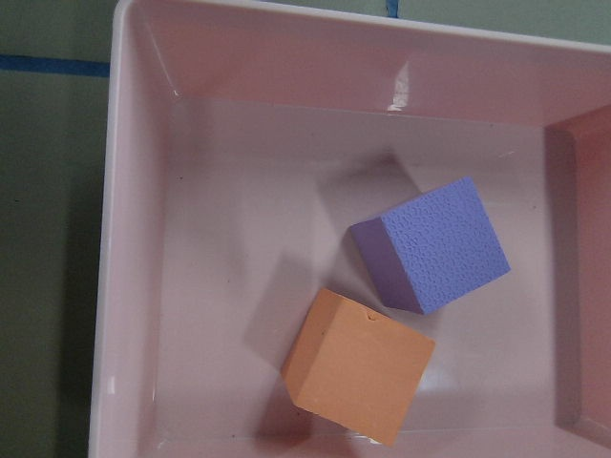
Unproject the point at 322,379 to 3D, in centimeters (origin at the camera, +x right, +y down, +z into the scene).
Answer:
(0.9, 7.9, 23.8)

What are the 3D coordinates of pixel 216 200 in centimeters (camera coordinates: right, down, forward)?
(-5.9, -2.0, 29.4)

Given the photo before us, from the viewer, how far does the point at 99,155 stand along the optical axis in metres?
0.284

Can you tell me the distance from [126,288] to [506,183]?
0.272 m

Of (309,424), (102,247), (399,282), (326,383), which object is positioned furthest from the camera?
(309,424)

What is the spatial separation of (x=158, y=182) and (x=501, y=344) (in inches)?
10.28

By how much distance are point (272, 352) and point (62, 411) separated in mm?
132

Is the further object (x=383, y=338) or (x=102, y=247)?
(x=383, y=338)

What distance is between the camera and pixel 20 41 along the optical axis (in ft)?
0.922

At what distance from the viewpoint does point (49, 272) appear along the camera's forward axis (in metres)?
0.274

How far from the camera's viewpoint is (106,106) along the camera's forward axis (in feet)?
0.942

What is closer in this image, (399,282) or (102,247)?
(102,247)

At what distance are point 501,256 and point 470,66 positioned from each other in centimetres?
11.1

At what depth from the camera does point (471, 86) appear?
10.91 inches

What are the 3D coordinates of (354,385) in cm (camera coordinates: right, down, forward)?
(2.6, 8.3, 24.1)

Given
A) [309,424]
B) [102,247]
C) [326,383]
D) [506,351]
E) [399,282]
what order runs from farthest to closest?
[506,351] > [309,424] > [399,282] > [326,383] > [102,247]

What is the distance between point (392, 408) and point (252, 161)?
0.579ft

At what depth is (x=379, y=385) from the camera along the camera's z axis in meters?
0.244

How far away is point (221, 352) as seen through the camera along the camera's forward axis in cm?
28.8

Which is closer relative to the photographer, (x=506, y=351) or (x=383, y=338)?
(x=383, y=338)

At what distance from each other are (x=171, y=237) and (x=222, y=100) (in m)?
0.098

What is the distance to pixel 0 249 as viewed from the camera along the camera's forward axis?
0.271 metres

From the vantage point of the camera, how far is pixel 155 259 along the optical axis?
10.43 inches
